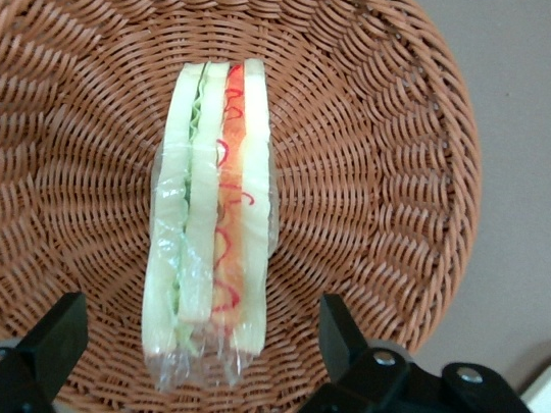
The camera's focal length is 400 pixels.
Question: What's the lateral misalignment of the sandwich at <210, 229> relative to the jaws? Tell me briefly.
Answer: Estimate: 0.2 centimetres right.

Question: wrist view, fingers at the sandwich at <210, 229>, up or down? Tell me briefly.
Answer: Should be up.

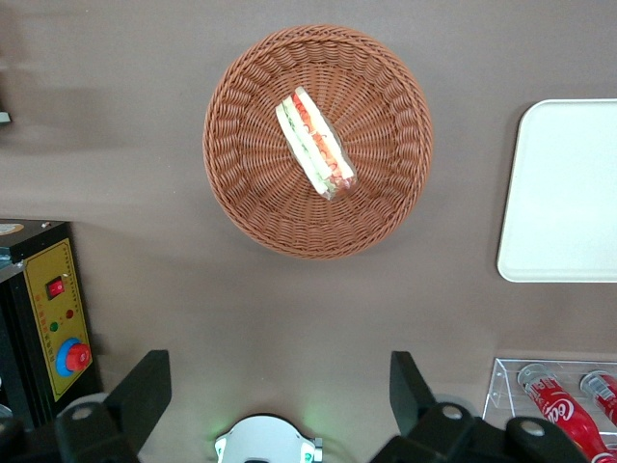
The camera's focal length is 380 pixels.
Question: What's the lateral misalignment of the sandwich at <315, 144> relative to the jaws? Tell me briefly.
Answer: Estimate: 1.9 centimetres right.

Question: wrist view, fingers at the basket at <242, 184>, up or down? Tell me briefly.
Answer: Should be up.

